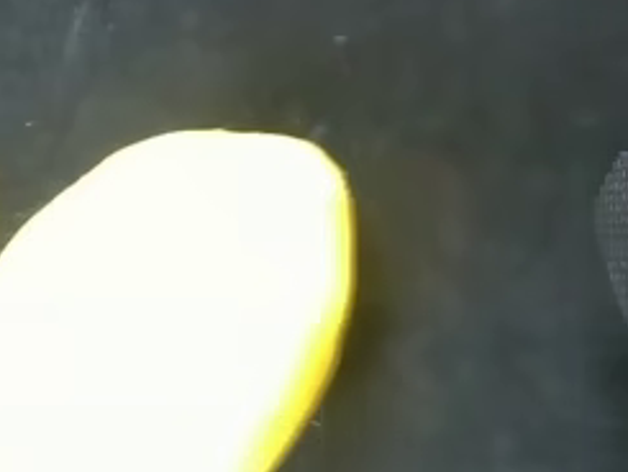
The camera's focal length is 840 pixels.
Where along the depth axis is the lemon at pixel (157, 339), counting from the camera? Estimated at 14.1 centimeters.
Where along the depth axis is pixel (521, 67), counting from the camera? Estimated at 18.8 centimeters.
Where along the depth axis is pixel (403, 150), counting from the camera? Estimated at 18.8 centimeters.
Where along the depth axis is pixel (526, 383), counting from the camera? Estimated at 18.9 centimeters.
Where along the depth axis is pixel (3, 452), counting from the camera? Estimated at 14.0 centimeters.
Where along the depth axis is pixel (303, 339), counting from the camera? Estimated at 14.8 centimeters.
